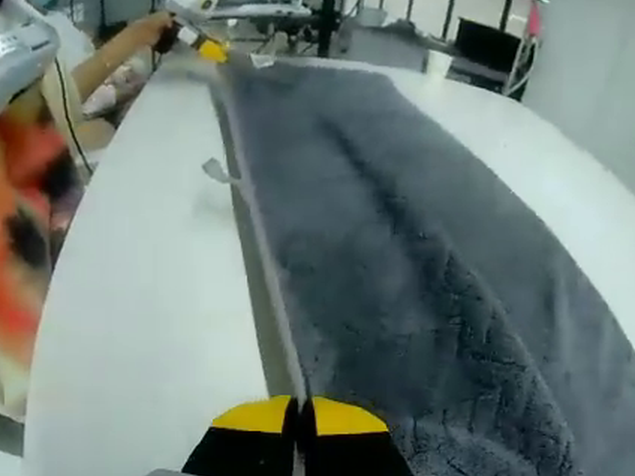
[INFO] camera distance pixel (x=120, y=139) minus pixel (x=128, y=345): 16.4 centimeters
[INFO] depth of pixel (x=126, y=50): 41.7 centimeters
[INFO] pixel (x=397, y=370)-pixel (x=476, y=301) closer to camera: pixel (x=397, y=370)
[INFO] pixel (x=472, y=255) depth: 22.2 centimeters
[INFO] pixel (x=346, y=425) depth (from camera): 8.3 centimeters
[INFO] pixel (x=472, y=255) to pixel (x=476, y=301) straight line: 5.1 centimeters
